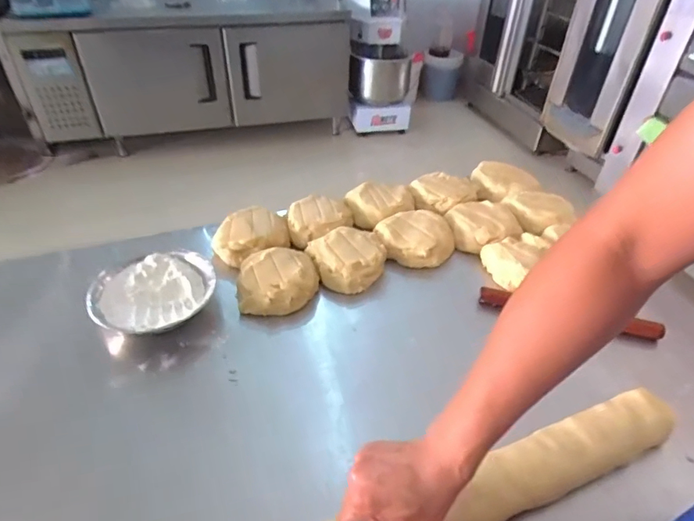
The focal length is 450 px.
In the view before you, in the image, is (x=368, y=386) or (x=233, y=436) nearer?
(x=233, y=436)

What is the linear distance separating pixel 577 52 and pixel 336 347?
2.45 m

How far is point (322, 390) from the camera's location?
2.102ft

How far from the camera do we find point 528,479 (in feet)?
1.63

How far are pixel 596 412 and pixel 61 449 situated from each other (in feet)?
2.16

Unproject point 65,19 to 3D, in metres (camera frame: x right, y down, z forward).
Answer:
(-1.316, -1.126, 2.124)

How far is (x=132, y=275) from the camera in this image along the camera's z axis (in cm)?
75.5

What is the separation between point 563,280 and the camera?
37.8 centimetres

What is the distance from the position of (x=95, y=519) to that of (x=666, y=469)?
0.65 meters

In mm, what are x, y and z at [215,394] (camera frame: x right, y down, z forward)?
(-181, 185, 626)

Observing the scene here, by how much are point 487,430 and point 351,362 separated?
12.11 inches

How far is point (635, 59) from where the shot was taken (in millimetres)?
2064

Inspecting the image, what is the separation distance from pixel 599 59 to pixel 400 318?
237.4 centimetres

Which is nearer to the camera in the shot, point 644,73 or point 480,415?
point 480,415

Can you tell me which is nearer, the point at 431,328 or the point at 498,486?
the point at 498,486

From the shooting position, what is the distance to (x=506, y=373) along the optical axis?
15.50 inches

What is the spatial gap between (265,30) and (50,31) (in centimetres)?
103.7

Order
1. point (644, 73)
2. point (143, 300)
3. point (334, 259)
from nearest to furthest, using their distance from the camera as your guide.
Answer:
point (143, 300)
point (334, 259)
point (644, 73)

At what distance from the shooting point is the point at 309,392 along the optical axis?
637mm

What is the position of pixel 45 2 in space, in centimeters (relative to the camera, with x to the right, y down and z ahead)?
(-138.5, -118.3, 209.0)

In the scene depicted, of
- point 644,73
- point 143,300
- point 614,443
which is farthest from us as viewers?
point 644,73

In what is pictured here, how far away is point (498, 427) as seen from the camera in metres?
0.40

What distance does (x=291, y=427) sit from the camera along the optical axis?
58.9 cm
